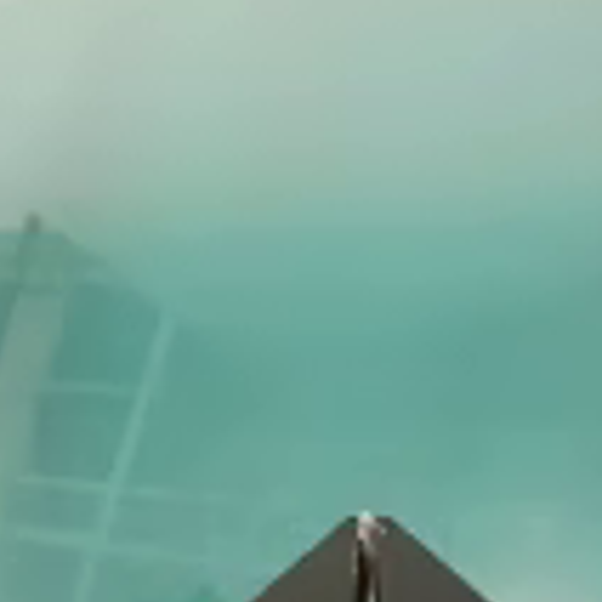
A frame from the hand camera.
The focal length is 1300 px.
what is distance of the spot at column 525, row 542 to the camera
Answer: 17.5 inches from the camera.
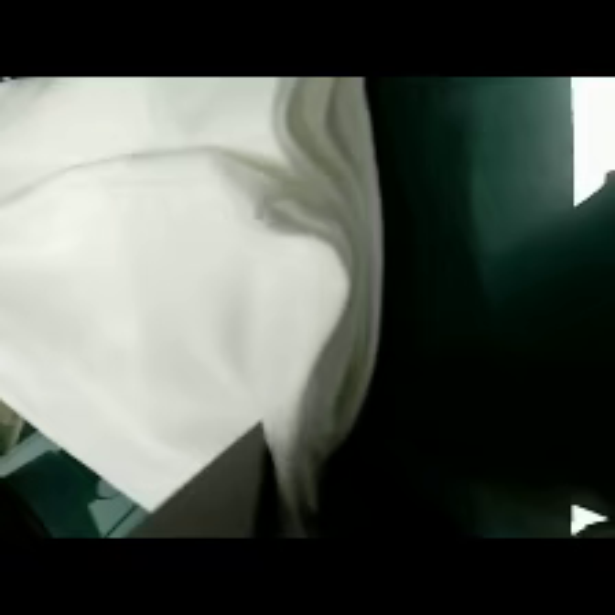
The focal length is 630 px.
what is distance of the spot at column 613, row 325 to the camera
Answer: 2.9 inches from the camera.
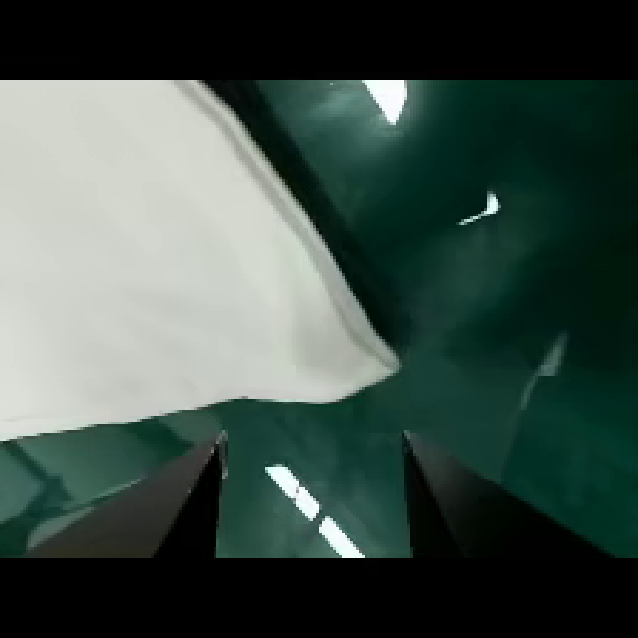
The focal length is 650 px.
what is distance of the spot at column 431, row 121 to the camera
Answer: 6.1 inches from the camera.
